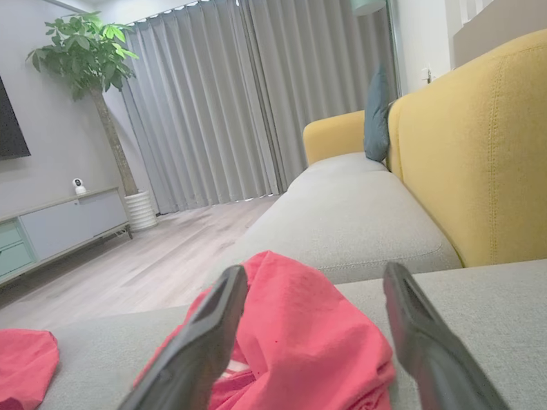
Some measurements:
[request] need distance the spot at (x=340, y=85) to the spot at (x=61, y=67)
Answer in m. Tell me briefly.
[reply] approx 2.57 meters
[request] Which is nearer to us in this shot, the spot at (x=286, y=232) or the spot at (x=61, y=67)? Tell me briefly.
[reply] That's the spot at (x=286, y=232).
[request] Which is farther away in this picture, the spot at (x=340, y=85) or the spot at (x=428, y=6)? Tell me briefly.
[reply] The spot at (x=340, y=85) is further away.
